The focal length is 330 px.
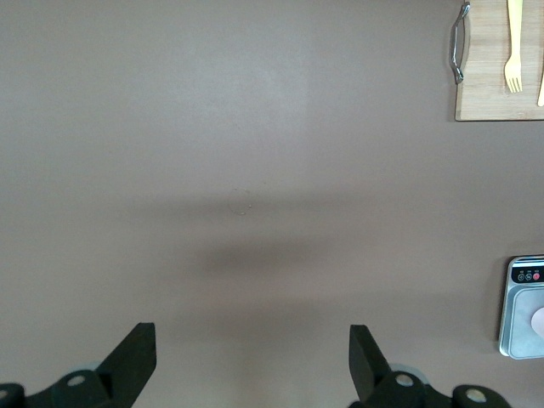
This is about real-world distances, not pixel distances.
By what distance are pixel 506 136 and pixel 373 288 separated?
1.147 feet

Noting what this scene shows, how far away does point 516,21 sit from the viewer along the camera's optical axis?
1.692 ft

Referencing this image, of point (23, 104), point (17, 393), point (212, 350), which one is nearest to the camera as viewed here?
point (17, 393)

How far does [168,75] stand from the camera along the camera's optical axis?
1.654 feet

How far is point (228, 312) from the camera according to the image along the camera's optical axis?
59.5 cm

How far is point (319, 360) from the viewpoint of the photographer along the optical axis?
629 millimetres

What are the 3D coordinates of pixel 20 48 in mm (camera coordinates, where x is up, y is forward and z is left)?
(234, 483, 374)

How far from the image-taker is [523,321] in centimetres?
60.4

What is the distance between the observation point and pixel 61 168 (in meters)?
0.52

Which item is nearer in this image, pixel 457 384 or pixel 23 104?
pixel 23 104

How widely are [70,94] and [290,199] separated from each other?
37.9 cm

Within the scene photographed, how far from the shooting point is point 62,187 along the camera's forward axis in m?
0.53

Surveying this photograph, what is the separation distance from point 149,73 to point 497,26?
0.55 metres

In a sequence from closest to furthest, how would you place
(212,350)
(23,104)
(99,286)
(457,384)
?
(23,104)
(99,286)
(212,350)
(457,384)

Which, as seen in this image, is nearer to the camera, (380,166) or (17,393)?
(17,393)

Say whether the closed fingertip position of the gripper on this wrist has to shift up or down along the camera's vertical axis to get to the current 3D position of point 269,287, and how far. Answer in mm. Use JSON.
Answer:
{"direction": "down", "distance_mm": 81}

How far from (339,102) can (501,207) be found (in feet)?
1.16

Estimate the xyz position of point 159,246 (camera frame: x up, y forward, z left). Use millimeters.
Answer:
(-67, 561, 197)

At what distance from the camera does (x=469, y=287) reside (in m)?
0.62

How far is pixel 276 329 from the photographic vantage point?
0.61m

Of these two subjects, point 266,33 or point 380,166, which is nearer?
point 266,33

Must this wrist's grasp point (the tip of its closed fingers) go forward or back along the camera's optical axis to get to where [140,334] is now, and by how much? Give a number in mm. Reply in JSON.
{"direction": "back", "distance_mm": 27}

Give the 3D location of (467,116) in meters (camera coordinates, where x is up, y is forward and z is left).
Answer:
(0.151, 0.544, -0.320)

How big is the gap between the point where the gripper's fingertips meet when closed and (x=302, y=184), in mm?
408

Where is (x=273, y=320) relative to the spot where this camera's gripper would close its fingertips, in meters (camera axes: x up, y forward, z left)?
(-0.146, 0.440, -0.008)

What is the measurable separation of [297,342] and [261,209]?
0.26 m

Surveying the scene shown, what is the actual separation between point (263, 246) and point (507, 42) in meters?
0.52
